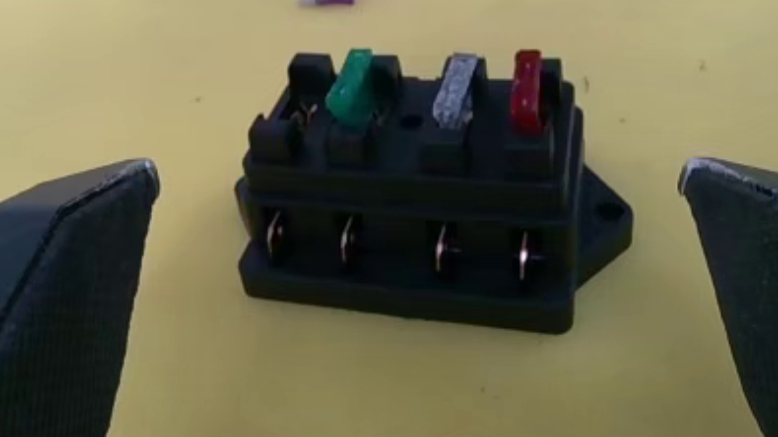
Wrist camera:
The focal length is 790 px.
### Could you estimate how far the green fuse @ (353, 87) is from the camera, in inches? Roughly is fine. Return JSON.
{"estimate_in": 6}

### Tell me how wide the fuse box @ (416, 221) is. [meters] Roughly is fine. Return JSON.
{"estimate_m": 0.05}

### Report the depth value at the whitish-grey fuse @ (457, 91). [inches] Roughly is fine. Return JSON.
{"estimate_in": 6}

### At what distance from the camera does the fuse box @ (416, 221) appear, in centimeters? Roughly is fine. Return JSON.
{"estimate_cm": 15}

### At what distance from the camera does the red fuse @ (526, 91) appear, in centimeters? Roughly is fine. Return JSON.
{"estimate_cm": 14}

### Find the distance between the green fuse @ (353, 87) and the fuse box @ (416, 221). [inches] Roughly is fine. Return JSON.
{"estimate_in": 1}

